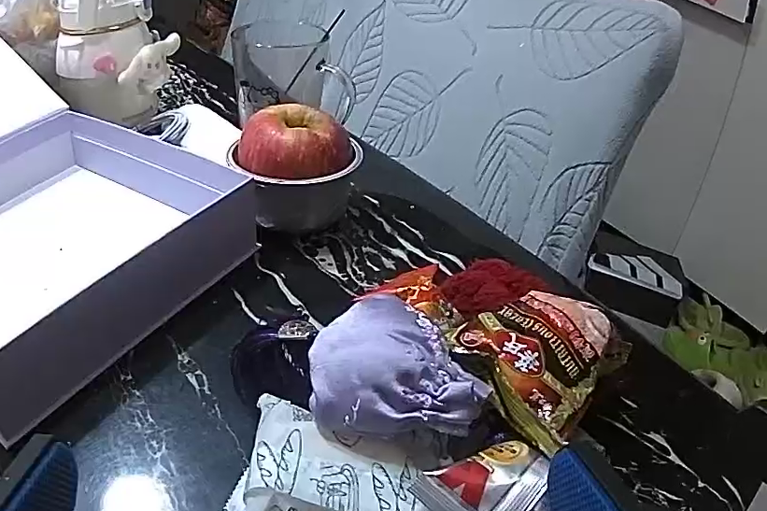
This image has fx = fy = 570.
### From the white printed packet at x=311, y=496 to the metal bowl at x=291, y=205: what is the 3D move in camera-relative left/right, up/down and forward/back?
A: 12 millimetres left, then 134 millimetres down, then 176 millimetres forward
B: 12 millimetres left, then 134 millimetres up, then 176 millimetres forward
B

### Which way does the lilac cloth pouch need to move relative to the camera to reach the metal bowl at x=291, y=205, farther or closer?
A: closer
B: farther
B

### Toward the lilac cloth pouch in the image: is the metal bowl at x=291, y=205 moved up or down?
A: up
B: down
B

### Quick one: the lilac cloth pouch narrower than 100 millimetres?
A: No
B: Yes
B

